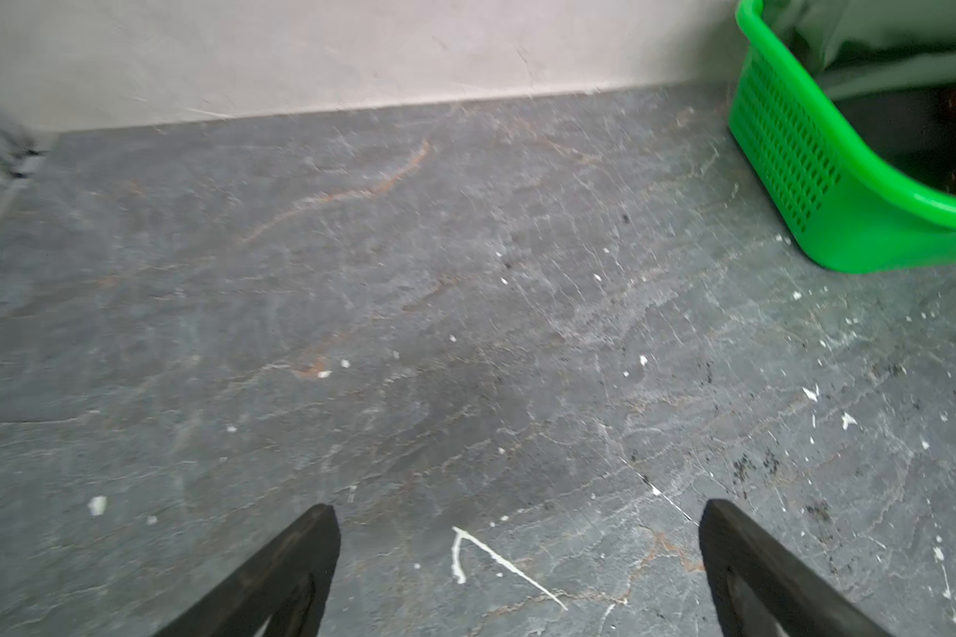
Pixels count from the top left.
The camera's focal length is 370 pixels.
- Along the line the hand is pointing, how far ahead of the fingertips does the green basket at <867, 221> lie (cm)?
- Around 18 centimetres.
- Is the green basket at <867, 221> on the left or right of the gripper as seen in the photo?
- Right.
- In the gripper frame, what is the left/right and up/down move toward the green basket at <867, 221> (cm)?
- Right 23 centimetres, up 3 centimetres.
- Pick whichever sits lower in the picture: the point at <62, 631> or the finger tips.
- The point at <62, 631>.
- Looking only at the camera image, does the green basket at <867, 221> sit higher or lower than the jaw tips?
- Higher.
